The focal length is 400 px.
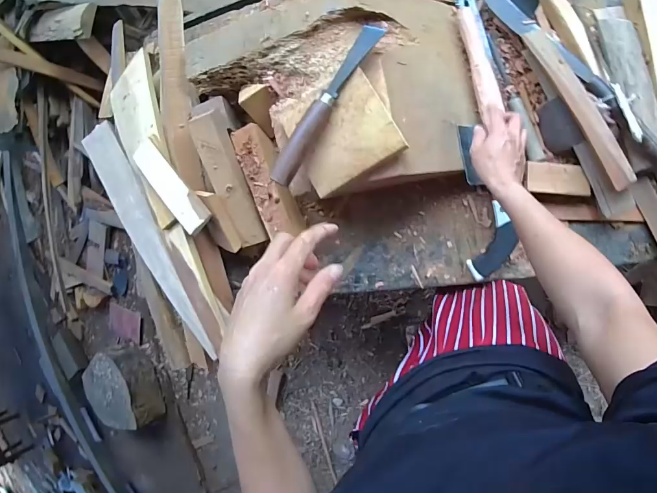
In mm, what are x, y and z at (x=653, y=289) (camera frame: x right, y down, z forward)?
(1062, 159, 993)

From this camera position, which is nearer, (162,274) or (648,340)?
(648,340)

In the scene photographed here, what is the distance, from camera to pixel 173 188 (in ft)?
2.119

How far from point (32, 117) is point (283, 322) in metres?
1.734

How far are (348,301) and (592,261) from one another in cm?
112.3

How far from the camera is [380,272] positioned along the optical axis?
716mm

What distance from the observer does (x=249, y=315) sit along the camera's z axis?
0.313m

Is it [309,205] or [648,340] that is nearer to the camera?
[648,340]

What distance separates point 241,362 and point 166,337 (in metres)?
0.532

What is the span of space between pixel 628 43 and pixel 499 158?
39.1cm

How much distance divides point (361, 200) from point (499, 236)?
250 millimetres

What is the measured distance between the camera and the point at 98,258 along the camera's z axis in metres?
1.640

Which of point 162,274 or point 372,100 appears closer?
point 372,100

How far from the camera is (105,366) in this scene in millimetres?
1496

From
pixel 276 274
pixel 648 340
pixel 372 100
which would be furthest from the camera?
pixel 372 100

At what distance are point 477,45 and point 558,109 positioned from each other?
17.5 cm

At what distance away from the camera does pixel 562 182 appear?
0.559 m

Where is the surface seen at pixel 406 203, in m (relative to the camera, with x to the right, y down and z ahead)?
(0.136, -0.075, 0.691)

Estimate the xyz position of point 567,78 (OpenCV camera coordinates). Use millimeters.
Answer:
(362, -261, 496)

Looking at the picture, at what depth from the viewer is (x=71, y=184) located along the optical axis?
4.959 feet

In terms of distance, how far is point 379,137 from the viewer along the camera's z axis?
0.502 meters

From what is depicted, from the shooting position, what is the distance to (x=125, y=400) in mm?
1443

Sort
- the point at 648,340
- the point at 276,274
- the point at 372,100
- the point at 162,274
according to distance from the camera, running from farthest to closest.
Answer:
the point at 162,274 → the point at 372,100 → the point at 276,274 → the point at 648,340
